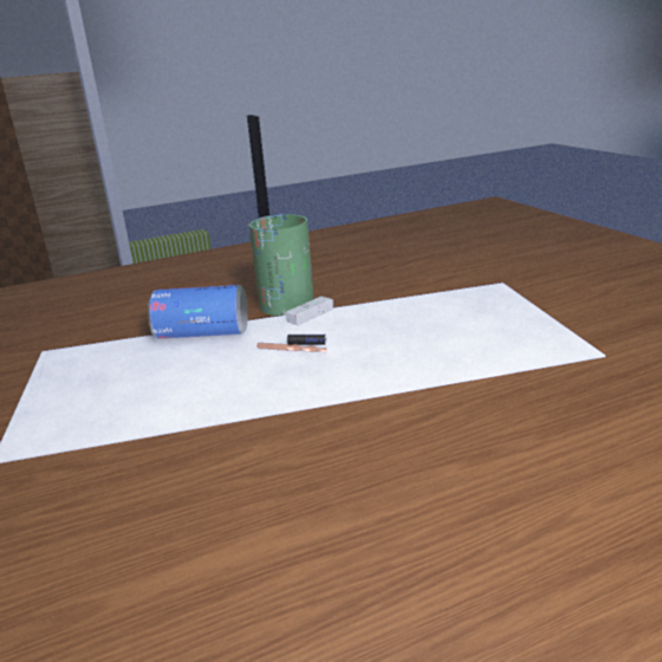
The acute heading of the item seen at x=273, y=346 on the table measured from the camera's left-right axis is 16 degrees.
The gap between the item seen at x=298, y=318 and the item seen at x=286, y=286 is 0.7 cm.
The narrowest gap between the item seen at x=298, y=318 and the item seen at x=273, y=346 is 6.8 cm.
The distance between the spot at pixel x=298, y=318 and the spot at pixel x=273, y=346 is 8.0 cm.
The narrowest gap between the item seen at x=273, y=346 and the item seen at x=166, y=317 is 3.6 cm.
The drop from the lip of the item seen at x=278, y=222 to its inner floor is 12.3 cm.
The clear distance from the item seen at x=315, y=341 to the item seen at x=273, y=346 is 0.5 cm.
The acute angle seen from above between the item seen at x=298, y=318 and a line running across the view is 46 degrees.
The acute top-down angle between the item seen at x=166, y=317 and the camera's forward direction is 88 degrees.
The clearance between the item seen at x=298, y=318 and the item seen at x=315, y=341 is 5.0 cm.
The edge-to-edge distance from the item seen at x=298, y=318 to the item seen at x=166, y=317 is 5.3 cm.
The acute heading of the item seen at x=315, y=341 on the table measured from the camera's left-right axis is 7 degrees.
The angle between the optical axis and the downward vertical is 65 degrees.
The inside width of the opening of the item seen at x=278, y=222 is 7.7 cm.
